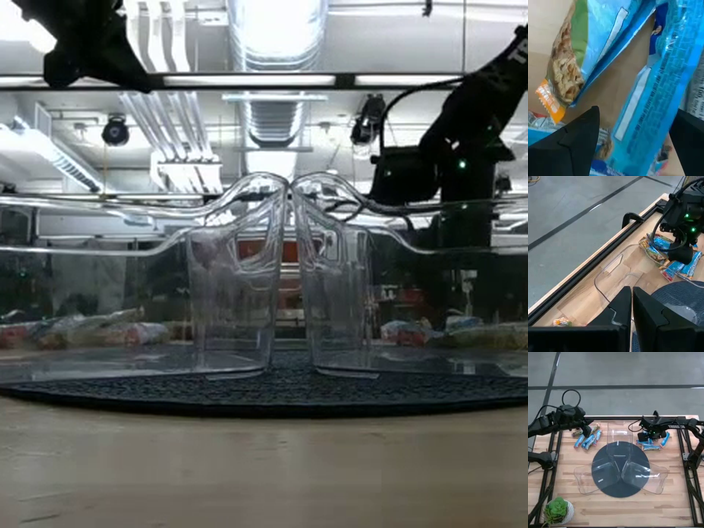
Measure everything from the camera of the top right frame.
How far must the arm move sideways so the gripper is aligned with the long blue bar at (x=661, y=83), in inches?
0.4 inches to the right

